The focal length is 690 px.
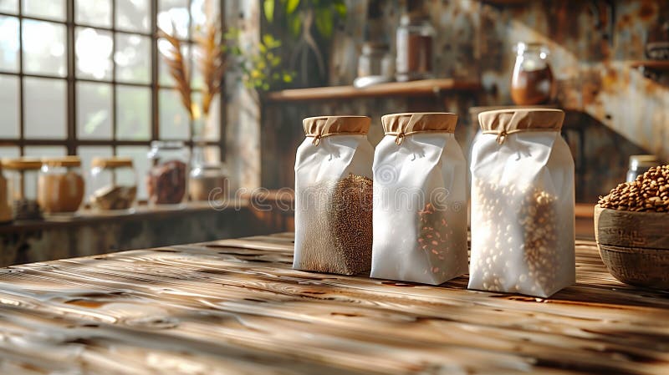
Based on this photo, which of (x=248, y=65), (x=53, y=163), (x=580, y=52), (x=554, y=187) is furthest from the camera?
(x=248, y=65)

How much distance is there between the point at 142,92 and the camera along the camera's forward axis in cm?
314

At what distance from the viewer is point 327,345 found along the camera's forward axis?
0.59 metres

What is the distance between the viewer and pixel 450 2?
3.11 metres

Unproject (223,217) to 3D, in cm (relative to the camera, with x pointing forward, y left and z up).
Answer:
(315, 51, -14)

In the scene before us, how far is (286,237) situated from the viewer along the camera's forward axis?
1.39m

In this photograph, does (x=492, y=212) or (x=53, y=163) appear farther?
(x=53, y=163)

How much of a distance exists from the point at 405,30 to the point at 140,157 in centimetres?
134

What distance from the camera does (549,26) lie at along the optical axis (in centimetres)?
292

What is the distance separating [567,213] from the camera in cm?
79

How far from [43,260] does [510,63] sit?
2.04 meters

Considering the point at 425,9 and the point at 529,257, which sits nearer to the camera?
the point at 529,257

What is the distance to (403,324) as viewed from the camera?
0.66m

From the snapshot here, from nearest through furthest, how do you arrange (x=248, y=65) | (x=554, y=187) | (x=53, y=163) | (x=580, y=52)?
(x=554, y=187)
(x=53, y=163)
(x=580, y=52)
(x=248, y=65)

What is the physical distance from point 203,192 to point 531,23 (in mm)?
1632

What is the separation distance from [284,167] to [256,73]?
50 centimetres

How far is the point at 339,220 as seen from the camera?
931 millimetres

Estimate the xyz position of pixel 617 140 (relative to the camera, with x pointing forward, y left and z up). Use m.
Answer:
(2.81, -1.16, 0.19)

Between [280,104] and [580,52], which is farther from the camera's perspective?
[280,104]

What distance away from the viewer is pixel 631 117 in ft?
9.12

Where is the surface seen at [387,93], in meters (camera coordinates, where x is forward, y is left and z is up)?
(3.05, -0.24, 0.42)

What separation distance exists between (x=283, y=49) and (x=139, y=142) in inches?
34.4

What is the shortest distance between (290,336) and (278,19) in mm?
2972
